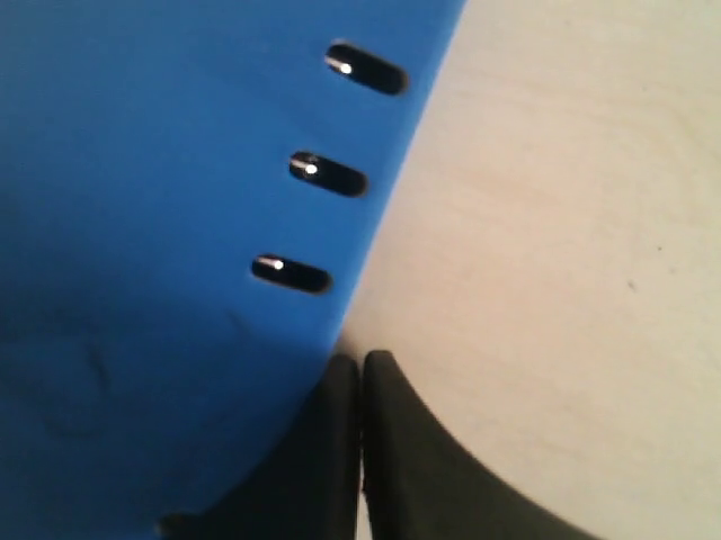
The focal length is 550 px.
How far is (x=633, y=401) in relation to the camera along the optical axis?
125 mm

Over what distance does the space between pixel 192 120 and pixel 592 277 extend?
9.0cm

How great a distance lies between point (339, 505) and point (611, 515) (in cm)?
9.0

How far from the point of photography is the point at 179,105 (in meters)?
0.110

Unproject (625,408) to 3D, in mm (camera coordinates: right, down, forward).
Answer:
(60, 37, 125)

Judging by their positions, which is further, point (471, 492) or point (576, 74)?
point (576, 74)

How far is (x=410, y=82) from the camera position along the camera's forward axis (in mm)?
116

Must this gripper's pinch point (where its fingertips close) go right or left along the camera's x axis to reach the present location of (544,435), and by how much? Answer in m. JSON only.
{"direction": "right", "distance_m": 0.040}

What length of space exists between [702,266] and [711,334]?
1.6 centimetres

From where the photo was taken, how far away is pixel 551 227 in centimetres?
12.1

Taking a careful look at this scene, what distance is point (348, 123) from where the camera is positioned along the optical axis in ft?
0.373

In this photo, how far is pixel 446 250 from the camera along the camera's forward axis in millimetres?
122

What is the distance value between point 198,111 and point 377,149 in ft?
0.120

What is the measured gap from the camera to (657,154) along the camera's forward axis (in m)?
0.119

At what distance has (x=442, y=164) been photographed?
0.393 feet

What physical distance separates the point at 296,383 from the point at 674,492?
0.089 m

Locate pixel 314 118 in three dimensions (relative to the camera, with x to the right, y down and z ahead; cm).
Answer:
(-0.9, -2.5, 11.2)

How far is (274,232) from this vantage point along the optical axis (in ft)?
0.371

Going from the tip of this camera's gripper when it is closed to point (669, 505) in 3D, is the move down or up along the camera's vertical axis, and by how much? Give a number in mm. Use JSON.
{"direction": "down", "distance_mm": 26}

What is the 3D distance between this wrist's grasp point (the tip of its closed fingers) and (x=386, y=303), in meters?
0.021

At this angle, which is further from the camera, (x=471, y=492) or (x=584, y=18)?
(x=584, y=18)

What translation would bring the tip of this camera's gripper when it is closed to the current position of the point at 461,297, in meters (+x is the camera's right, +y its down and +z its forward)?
(0.021, -0.022, 0.003)

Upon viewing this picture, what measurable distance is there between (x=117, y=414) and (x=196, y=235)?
4.0 cm

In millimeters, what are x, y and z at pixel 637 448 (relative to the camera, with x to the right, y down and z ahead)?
(63, 46, 126)
